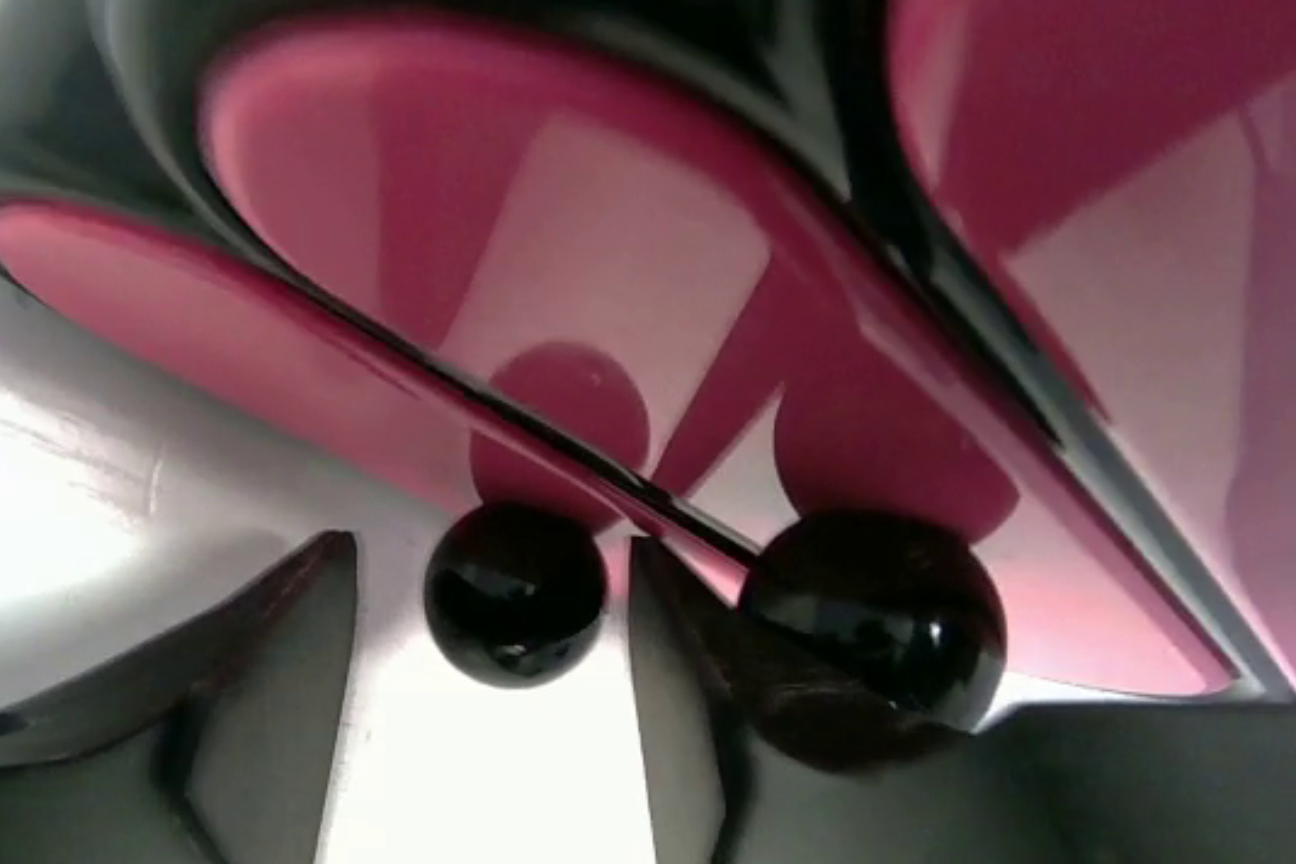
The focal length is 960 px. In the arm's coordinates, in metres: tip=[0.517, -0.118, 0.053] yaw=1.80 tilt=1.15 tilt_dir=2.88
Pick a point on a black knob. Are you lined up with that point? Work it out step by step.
Black knob: at (518, 573)
Spot straight below the gripper: (488, 555)
Offset right in the picture ~ -0.007 m (as if seen from straight overhead; perspective puts the point's pixel right of the landing spot)
Offset up in the picture ~ -0.001 m
Picture right, in the arm's axes = (cos(yaw), sin(yaw)) = (cos(1.80), sin(1.80)) = (-0.227, 0.974)
Picture up, in the arm's axes = (-sin(yaw), cos(yaw)) = (-0.974, -0.227)
Move = offset right * picture right + offset up * picture up = -0.007 * (-0.227, 0.974) + (-0.001) * (-0.974, -0.227) = (0.003, -0.007) m
Target = tip + move = (0.517, -0.118) + (0.003, -0.007) = (0.520, -0.125) m
Distance to move = sqrt(0.003**2 + (-0.007)**2) = 0.008 m
Lined up (within 0.02 m)? 0.008 < 0.02, so yes
